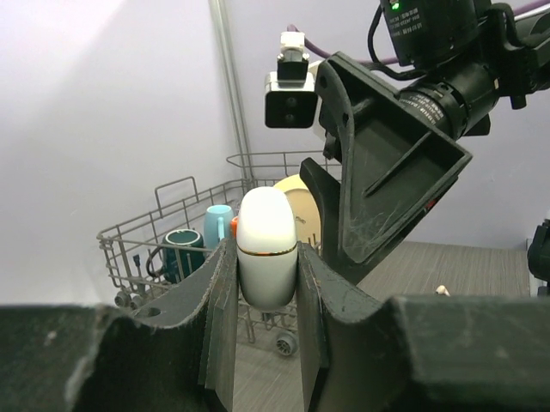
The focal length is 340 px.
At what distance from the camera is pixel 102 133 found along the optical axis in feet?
2.251

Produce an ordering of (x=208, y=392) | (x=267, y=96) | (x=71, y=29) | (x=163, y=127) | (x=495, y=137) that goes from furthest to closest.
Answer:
(x=163, y=127), (x=495, y=137), (x=71, y=29), (x=267, y=96), (x=208, y=392)

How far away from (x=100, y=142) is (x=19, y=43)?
20.4 centimetres

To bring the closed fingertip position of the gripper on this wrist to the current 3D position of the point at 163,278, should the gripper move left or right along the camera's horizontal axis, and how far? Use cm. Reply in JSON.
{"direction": "left", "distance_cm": 23.2}

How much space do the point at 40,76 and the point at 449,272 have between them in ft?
2.721

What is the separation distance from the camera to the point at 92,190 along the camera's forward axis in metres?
0.677

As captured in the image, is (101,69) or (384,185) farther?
(101,69)

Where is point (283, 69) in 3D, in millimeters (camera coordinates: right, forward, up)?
(6, 250, 103)

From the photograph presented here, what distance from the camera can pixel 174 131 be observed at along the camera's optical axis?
0.836 metres

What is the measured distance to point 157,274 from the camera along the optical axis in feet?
2.235

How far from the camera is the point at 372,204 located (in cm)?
16.5

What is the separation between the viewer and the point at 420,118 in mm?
174

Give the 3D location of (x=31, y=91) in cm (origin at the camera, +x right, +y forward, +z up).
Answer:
(-42.6, 58.1, 20.3)

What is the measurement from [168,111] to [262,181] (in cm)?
35.1

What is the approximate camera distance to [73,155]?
2.108 feet

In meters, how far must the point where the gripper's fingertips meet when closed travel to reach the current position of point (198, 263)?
0.557

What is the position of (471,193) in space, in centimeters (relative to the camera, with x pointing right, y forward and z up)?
(42.6, 73.0, 3.1)

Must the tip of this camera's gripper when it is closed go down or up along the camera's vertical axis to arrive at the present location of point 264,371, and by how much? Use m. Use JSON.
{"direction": "down", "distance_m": 0.210}

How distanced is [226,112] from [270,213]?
92.4cm

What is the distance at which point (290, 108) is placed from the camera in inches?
10.57

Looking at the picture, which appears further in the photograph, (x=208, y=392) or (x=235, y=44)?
(x=235, y=44)

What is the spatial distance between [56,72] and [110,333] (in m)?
0.738

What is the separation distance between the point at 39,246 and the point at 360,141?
64.3 cm

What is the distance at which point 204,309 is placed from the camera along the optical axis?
7.5 centimetres

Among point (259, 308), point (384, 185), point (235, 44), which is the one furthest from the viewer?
point (235, 44)

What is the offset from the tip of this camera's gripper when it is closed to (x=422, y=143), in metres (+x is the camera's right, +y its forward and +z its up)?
(0.078, 0.022, 0.051)

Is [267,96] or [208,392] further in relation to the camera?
[267,96]
